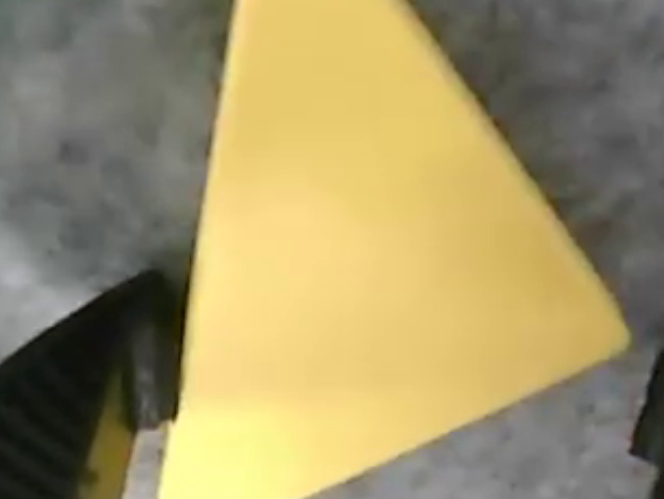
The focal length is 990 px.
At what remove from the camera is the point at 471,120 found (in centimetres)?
10.4

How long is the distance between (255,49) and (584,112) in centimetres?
3.7

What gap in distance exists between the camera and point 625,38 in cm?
10.3

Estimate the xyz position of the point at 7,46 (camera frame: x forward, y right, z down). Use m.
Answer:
(0.099, -0.034, -0.021)

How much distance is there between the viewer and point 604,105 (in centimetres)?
10.8

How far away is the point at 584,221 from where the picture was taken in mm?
118

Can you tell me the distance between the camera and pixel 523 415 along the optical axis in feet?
0.457

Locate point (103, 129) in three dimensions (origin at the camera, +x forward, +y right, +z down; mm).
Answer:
(106, -25, -13)

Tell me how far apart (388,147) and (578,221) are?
27 mm

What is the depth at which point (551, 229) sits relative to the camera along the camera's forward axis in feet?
0.373

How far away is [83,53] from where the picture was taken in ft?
0.328

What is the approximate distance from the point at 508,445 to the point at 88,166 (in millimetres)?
71

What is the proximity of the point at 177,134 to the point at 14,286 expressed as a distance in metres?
0.031

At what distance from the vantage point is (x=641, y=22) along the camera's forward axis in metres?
0.102

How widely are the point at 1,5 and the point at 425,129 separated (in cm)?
4.6

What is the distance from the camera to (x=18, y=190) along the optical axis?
4.36 inches

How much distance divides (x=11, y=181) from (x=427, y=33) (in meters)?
0.049

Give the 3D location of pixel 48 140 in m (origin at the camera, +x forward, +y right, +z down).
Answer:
(0.107, -0.031, -0.012)
